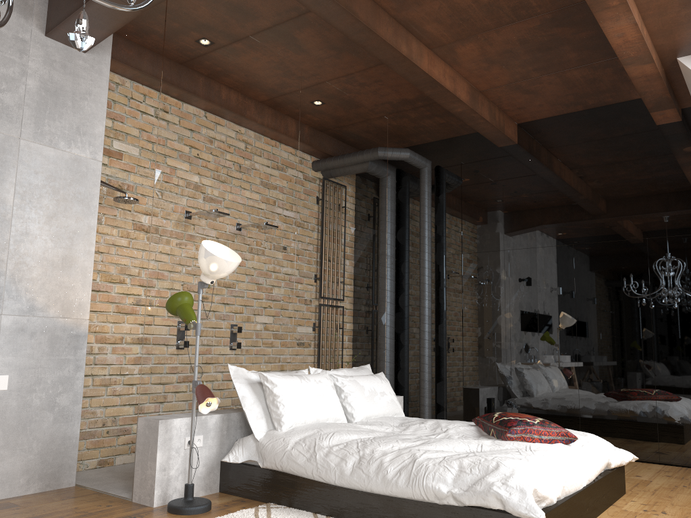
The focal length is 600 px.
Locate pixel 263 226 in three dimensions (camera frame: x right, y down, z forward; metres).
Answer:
(-0.64, -0.26, 4.69)

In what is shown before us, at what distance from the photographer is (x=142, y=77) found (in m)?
4.99

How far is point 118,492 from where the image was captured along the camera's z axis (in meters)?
3.83

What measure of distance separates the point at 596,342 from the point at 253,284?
3.32 m

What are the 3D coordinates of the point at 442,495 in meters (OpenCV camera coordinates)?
(0.47, 1.16, 2.93)

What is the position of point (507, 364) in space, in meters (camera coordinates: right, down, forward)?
(1.67, 1.08, 6.14)

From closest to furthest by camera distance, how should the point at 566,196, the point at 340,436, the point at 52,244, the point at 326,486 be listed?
the point at 326,486 < the point at 340,436 < the point at 52,244 < the point at 566,196

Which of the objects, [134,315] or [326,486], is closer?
[326,486]

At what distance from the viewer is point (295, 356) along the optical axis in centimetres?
489

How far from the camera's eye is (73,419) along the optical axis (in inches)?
157

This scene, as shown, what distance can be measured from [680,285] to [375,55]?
3.36m

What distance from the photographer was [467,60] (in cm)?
504

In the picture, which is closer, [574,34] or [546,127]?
[574,34]

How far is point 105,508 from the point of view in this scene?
344cm

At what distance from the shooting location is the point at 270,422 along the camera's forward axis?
3.90 m

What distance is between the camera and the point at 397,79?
5.43m

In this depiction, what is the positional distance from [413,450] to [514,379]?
10.2ft

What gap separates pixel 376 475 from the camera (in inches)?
126

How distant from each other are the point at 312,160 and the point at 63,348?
250cm

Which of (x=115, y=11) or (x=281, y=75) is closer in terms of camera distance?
(x=115, y=11)

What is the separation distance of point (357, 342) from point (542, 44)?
9.85ft

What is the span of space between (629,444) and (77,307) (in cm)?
477

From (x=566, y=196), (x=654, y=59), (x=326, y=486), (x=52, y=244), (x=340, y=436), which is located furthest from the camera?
(x=566, y=196)
